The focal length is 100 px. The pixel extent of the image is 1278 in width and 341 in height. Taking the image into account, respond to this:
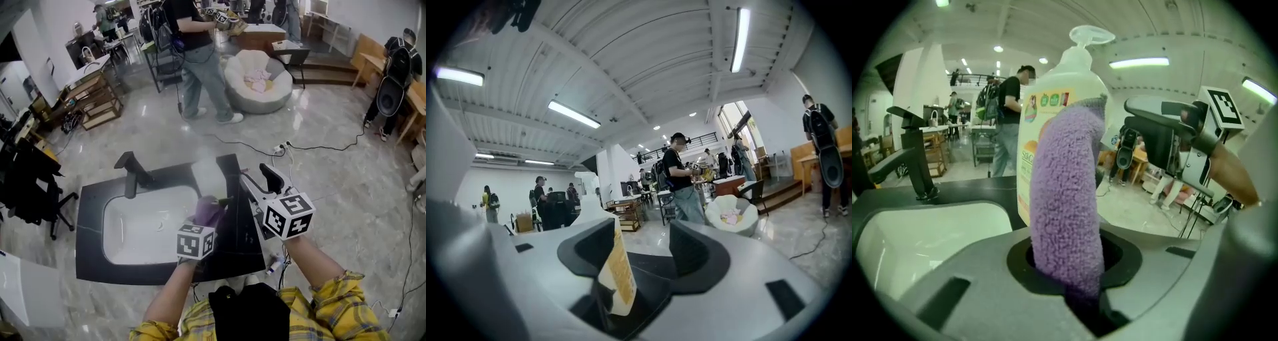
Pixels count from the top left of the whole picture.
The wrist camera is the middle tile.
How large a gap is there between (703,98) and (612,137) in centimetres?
314.0

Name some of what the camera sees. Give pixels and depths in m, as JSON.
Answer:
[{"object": "ceiling strip lights", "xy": [573, 114], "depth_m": 1.653}]

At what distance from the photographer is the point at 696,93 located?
204.5 centimetres

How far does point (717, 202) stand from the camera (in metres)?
1.488

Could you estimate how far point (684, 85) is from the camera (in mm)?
1839

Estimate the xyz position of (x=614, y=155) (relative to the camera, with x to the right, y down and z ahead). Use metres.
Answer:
(-0.989, -0.587, 3.530)

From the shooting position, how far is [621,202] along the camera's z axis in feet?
9.027

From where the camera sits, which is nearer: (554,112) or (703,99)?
(554,112)

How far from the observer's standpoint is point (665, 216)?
93.17 inches

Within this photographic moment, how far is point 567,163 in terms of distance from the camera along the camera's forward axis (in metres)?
4.384

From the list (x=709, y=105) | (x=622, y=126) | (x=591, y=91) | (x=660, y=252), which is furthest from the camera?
(x=622, y=126)

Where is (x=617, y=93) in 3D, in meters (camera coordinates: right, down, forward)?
(-0.460, -1.509, 1.608)

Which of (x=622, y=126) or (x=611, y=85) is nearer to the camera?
(x=611, y=85)

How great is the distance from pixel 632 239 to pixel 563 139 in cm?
367.3

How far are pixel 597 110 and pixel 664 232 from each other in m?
3.200

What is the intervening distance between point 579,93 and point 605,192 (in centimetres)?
345.8

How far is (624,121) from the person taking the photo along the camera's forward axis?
9.319ft

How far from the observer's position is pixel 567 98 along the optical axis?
60.48 inches
